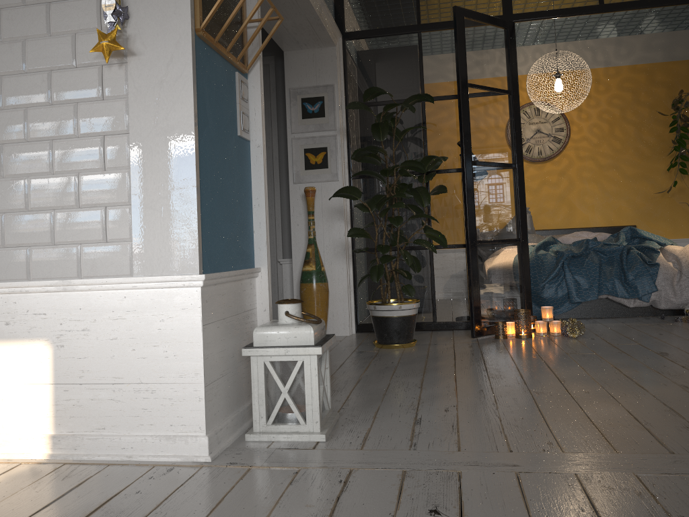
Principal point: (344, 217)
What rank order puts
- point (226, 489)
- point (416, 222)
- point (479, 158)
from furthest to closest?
1. point (416, 222)
2. point (479, 158)
3. point (226, 489)

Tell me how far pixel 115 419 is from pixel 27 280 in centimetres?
56

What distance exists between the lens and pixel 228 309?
2170 millimetres

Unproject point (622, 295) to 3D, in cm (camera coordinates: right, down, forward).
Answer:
(217, 61, 466)

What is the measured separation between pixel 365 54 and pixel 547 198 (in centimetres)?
335

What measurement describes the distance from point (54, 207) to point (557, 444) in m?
1.84

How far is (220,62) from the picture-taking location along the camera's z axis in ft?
7.31

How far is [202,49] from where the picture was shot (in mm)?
2070

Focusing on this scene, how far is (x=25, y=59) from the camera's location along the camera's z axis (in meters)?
2.07

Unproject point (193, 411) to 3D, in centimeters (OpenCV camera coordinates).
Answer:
(-49, 63, 193)

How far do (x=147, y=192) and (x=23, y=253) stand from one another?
0.50 m

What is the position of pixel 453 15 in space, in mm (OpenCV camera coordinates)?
(766, -1420, 4172)

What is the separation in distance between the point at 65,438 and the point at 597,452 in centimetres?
171

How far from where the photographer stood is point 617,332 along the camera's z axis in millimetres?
4057

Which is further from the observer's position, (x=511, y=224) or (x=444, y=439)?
(x=511, y=224)

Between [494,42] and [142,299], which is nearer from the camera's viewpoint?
[142,299]

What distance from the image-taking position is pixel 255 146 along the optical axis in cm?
252

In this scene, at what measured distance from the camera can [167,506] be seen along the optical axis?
1571 millimetres

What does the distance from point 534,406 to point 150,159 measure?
5.66 feet

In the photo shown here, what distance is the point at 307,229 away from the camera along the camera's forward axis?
4.60 metres

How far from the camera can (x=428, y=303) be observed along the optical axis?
456 cm

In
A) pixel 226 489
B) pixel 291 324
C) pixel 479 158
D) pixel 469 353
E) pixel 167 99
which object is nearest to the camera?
pixel 226 489

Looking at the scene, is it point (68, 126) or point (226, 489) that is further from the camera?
point (68, 126)
